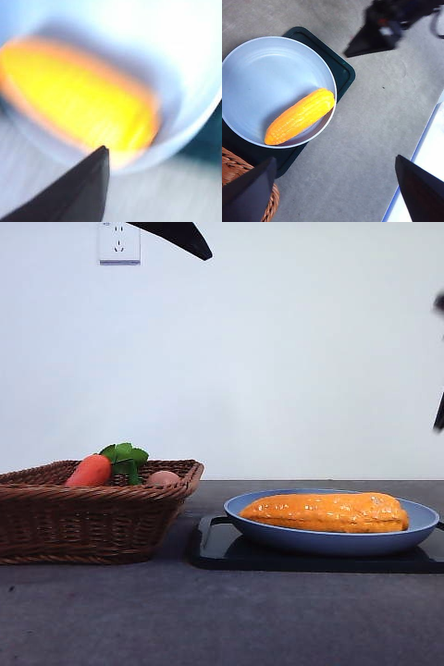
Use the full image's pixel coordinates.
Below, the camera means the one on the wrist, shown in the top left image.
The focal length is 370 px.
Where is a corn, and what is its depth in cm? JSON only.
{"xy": [76, 96], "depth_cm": 22.0}
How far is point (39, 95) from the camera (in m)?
0.23
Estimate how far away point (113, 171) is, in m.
0.24
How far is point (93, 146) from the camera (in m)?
0.22
